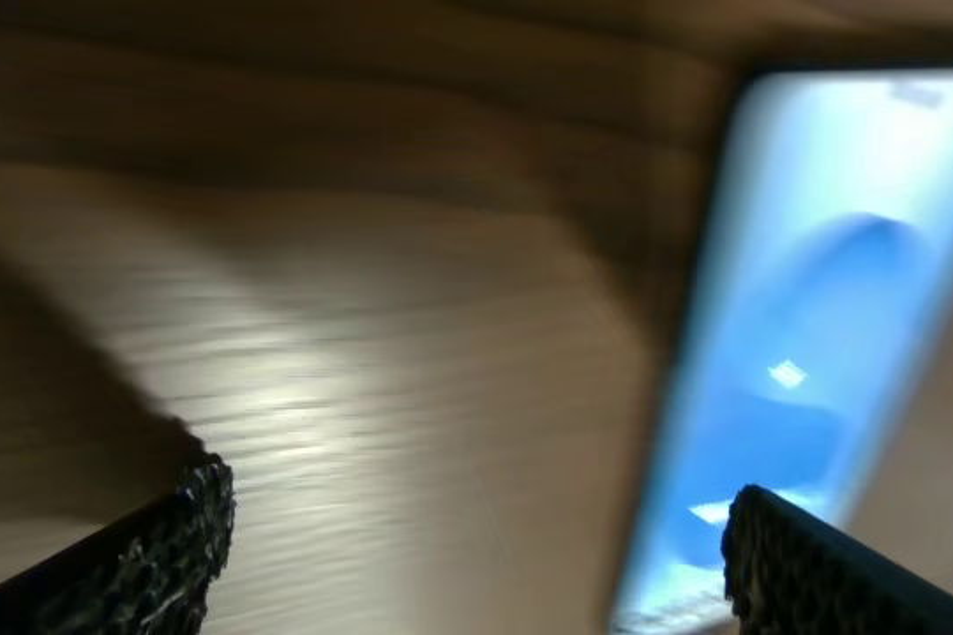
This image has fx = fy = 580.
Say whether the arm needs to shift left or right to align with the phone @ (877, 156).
right
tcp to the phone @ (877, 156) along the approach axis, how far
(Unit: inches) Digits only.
1.4
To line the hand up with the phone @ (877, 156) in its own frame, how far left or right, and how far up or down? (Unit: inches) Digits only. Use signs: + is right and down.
(2.9, -2.1)
